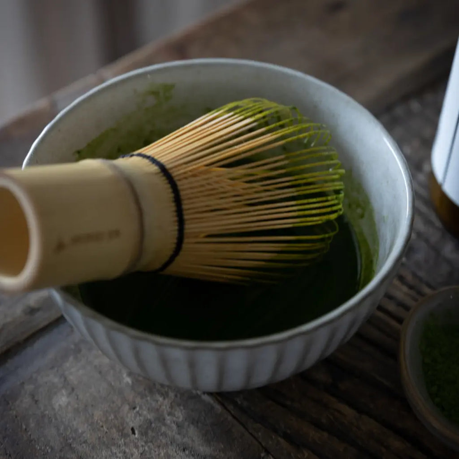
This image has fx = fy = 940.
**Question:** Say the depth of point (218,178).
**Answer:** around 28.5 cm

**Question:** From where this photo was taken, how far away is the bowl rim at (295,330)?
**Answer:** around 25.1 cm

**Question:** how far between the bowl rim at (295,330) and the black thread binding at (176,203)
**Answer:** around 5.2 cm

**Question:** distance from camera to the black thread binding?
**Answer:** around 27.1 cm

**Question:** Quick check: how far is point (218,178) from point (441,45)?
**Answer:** around 16.3 cm

